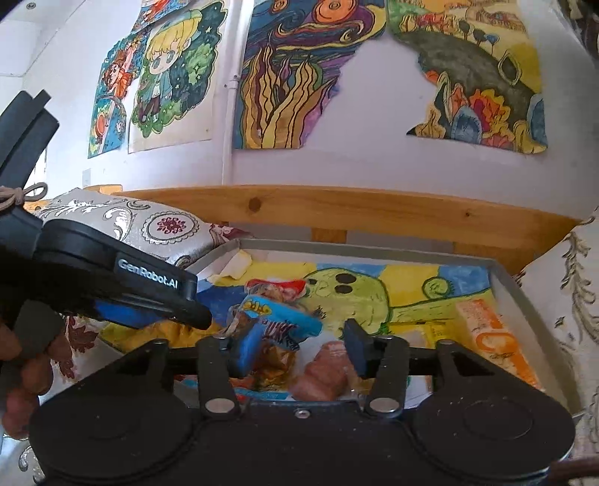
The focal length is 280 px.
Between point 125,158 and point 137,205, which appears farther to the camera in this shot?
point 125,158

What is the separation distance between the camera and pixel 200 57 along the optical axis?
1.421ft

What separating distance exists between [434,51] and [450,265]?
329 mm

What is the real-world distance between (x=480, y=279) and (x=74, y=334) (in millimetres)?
443

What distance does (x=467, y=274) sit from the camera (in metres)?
0.29

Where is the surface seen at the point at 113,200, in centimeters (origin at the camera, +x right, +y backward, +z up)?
(-27.2, -33.0, 8.1)

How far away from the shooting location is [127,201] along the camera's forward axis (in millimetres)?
340

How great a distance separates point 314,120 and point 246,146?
123 mm

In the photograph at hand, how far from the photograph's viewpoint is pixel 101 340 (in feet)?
0.56

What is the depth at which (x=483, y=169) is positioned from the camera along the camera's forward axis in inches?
13.00

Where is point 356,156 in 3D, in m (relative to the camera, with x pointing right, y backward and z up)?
(0.079, -0.390, 0.149)

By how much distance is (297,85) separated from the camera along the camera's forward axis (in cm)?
39.2

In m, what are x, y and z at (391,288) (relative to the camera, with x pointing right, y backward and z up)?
(0.098, -0.300, -0.034)

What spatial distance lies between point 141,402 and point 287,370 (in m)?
0.13

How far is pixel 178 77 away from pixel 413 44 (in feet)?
1.50

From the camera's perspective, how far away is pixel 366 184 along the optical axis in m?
0.39

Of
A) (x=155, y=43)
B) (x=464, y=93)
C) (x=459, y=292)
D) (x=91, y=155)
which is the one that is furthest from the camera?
(x=91, y=155)

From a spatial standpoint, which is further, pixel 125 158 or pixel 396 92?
pixel 125 158

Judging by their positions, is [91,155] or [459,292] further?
[91,155]

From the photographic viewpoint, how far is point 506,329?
0.16 meters

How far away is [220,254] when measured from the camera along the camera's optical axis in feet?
1.16

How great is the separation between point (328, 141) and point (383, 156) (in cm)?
8.6

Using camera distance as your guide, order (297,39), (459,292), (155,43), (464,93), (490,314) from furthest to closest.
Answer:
(155,43), (297,39), (464,93), (459,292), (490,314)
